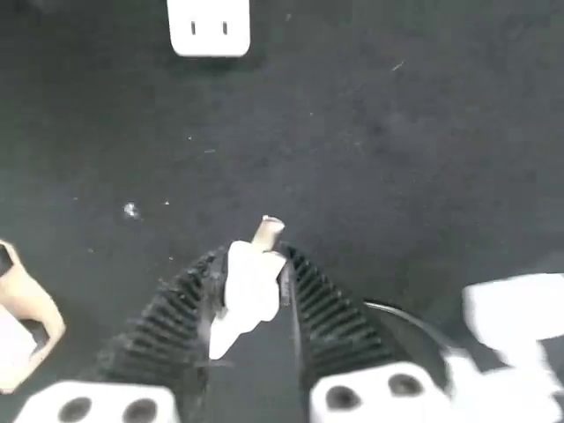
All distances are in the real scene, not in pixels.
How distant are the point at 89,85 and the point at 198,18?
2.21 inches

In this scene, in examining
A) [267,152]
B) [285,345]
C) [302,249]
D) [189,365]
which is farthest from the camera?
[285,345]

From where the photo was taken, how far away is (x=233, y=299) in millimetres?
114

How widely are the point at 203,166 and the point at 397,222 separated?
103mm

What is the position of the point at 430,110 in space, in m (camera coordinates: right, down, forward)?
(0.070, -0.043, 0.184)

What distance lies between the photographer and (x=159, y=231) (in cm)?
20.6

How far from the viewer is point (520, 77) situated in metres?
0.180

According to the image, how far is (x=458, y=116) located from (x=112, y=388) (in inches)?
6.94

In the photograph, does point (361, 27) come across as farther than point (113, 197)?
No

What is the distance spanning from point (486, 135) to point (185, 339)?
6.63 inches

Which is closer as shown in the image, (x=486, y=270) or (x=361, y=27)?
(x=361, y=27)

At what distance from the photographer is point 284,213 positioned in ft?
0.669

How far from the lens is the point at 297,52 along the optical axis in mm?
171

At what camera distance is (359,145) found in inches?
7.48

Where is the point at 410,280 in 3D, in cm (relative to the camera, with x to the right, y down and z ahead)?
(7.5, 4.2, 22.5)

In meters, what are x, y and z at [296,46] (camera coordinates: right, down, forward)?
(0.008, -0.067, 0.170)

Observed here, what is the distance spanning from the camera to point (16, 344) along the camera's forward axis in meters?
0.225

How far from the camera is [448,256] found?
0.219m

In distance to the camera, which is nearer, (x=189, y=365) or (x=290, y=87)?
(x=189, y=365)

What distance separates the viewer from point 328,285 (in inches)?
4.20

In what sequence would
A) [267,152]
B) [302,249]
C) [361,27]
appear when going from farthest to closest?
[302,249], [267,152], [361,27]

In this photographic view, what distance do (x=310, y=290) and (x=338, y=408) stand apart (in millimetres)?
35

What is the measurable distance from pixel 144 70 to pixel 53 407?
13.9 cm
